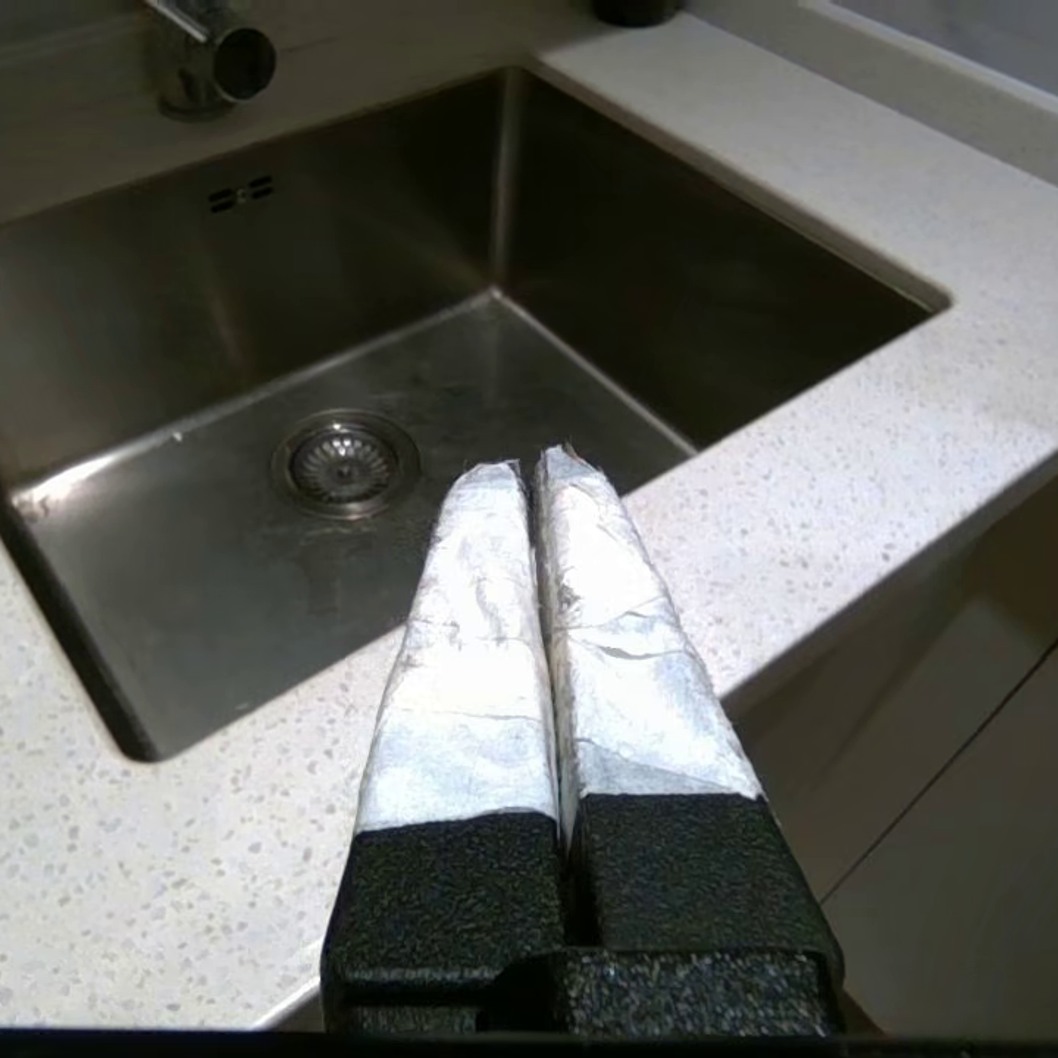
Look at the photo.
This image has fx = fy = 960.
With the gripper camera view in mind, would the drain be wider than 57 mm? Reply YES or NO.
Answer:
YES
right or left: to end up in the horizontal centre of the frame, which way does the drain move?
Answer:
right
